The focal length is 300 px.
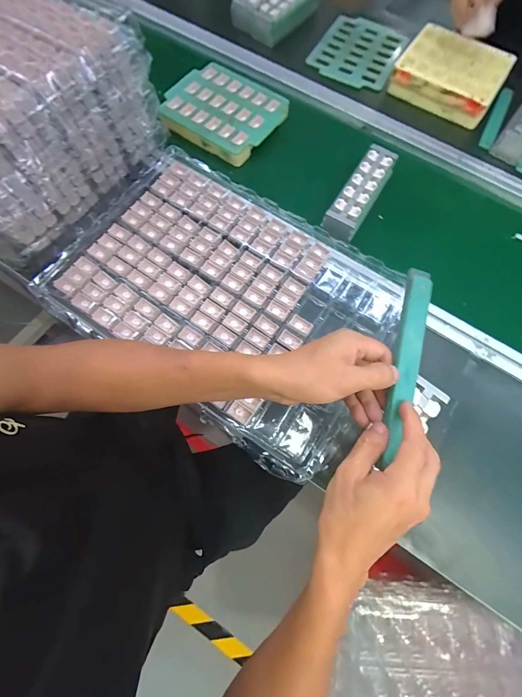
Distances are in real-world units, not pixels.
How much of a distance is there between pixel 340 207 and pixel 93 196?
1.394ft

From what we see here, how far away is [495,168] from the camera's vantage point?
2.020ft

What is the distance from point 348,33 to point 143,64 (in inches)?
22.88

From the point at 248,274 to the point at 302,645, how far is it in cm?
43.9

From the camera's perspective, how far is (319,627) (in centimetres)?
23.9

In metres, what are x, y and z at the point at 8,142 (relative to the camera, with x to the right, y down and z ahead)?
(-0.303, -0.247, 0.360)

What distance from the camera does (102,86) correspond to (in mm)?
427

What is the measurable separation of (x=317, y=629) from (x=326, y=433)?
7.96 inches

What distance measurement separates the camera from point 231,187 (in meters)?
0.525

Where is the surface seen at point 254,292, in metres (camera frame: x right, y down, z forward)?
(-0.011, -0.089, 0.481)

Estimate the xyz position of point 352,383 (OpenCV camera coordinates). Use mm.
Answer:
(81, 31, 266)

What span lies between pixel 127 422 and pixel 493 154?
824mm

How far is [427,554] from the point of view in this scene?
0.379 meters

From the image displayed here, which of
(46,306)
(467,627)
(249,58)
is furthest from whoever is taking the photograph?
(249,58)

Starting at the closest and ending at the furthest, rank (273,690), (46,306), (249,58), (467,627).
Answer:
(273,690), (46,306), (467,627), (249,58)

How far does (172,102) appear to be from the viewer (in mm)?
613

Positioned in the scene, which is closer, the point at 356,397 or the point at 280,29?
the point at 356,397

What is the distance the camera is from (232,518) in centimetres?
49.9

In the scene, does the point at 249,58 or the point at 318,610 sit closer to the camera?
the point at 318,610

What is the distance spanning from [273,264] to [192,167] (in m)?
0.242

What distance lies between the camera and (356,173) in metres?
0.528

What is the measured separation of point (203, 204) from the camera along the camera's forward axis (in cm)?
52.2

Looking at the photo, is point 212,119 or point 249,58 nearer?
point 212,119
